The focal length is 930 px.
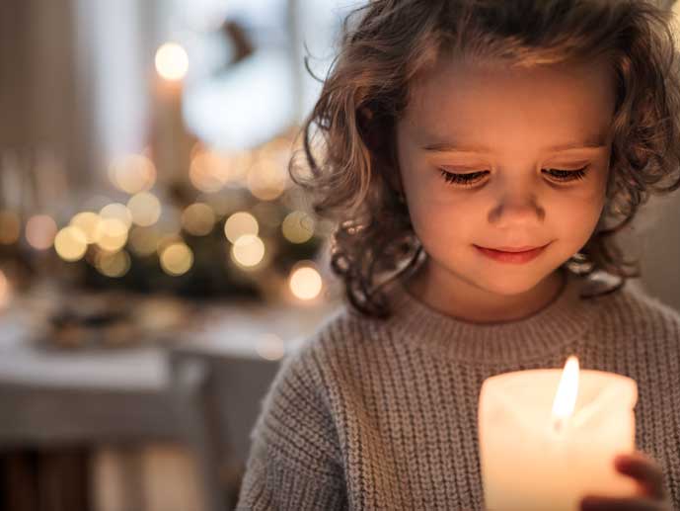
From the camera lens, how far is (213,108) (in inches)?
162

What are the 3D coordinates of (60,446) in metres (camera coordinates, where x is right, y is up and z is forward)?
(-0.56, -0.38, 1.85)

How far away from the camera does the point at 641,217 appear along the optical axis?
3.47 feet

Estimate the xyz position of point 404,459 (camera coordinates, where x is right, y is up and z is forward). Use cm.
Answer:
(6, -20, 91)

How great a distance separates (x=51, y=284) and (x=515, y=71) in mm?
1808

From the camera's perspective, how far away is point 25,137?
4167mm

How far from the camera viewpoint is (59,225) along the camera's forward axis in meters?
2.68

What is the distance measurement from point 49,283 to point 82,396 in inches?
32.3

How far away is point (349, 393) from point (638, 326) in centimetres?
30

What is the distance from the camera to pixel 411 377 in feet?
3.11

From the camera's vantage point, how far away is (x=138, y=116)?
4.09 meters

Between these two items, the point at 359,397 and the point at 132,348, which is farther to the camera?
the point at 132,348

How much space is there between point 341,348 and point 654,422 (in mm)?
315

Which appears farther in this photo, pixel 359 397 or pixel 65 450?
pixel 65 450

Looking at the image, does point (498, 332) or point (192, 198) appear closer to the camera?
point (498, 332)

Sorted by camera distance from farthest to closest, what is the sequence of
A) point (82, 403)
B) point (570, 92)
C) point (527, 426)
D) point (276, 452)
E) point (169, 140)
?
point (169, 140), point (82, 403), point (276, 452), point (570, 92), point (527, 426)

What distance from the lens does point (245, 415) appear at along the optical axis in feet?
4.58

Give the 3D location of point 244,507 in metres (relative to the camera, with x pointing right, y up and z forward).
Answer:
(-0.09, -0.25, 0.92)

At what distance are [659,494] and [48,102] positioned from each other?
3.91 metres

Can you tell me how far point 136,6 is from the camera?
4.04m

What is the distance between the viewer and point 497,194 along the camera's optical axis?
80 cm

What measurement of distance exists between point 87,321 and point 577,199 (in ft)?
3.97

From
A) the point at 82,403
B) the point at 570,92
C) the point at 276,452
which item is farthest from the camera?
the point at 82,403
